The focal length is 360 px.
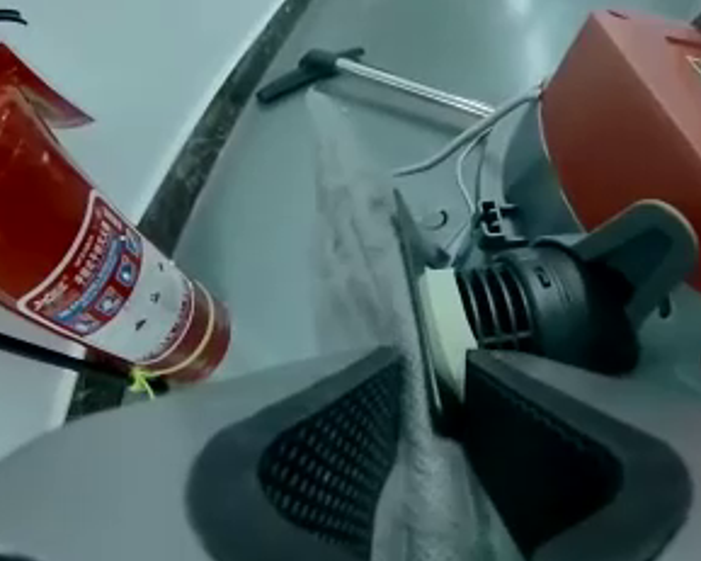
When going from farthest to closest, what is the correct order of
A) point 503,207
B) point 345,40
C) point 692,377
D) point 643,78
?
1. point 345,40
2. point 503,207
3. point 692,377
4. point 643,78

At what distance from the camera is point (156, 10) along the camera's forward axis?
1.285 feet

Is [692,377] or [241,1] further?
[241,1]

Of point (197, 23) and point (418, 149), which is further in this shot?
point (418, 149)

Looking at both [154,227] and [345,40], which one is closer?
[154,227]

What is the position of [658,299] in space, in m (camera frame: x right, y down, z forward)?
(0.096, 0.012, 0.093)

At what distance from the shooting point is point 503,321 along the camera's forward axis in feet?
0.393

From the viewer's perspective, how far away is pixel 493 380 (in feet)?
0.295

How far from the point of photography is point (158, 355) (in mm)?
405

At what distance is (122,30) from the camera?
0.355 m

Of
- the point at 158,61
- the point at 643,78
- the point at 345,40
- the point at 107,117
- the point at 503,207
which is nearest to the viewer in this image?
the point at 643,78

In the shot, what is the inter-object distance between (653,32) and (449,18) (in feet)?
3.165

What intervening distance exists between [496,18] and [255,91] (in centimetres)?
74.4

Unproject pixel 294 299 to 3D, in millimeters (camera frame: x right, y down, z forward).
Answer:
(-81, 29, 549)

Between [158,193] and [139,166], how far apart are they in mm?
53

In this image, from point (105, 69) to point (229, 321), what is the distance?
1.187 ft

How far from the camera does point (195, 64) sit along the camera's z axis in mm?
522

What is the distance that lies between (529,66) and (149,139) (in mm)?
858

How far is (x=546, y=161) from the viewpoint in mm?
162

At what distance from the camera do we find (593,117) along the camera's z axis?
0.417 feet

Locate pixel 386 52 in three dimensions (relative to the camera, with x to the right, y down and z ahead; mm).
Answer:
(72, -555, 776)

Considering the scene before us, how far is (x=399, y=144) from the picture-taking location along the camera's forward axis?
25.06 inches

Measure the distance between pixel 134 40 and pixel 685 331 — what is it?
0.587 meters
